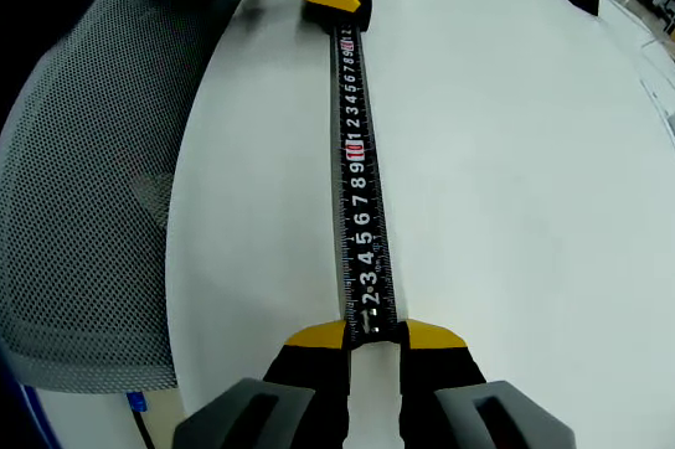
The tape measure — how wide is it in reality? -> 2.2 centimetres
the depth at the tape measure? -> 12.2 centimetres
